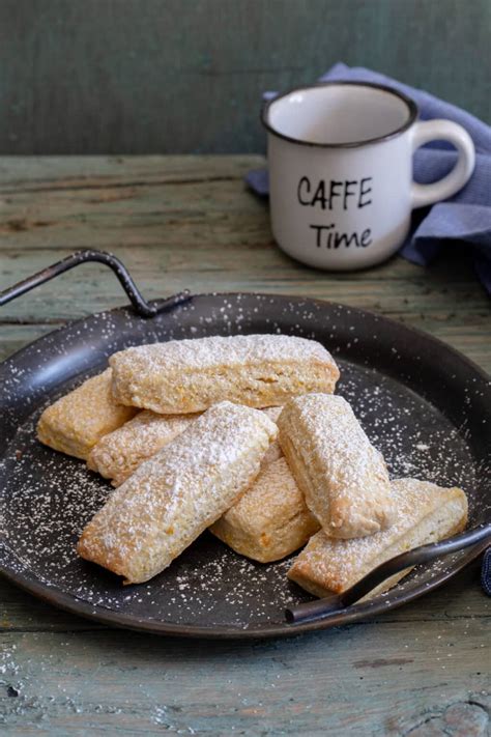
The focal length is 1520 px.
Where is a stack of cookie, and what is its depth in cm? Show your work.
Location: (240, 462)
Edge pixels: (45, 413), (464, 521)
Size in the image = √((464 - 45)² + (521 - 413)²) = 433 px
Real size ≈ 18.3 cm
Depth = focal length × real size / size in the image = 1520 × 18.3 / 433 = 64.2 cm
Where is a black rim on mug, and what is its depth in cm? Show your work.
Location: (342, 84)
Edge pixels: (261, 117), (416, 111)
Size in the image = √((416 - 261)² + (117 - 111)²) = 155 px
Real size ≈ 8.5 cm
Depth = focal length × real size / size in the image = 1520 × 8.5 / 155 = 83.4 cm
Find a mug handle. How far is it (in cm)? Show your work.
Location: (456, 172)
Edge pixels: (437, 201), (450, 120)
Size in the image = √((450 - 437)² + (201 - 120)²) = 82 px
Real size ≈ 4.5 cm
Depth = focal length × real size / size in the image = 1520 × 4.5 / 82 = 83.4 cm
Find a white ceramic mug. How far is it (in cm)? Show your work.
Location: (351, 171)
Edge pixels: (272, 229), (449, 121)
Size in the image = √((449 - 272)² + (229 - 121)²) = 207 px
Real size ≈ 11.3 cm
Depth = focal length × real size / size in the image = 1520 × 11.3 / 207 = 83.0 cm
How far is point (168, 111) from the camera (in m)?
1.011
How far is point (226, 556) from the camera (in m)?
0.640
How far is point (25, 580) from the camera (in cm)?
61.5
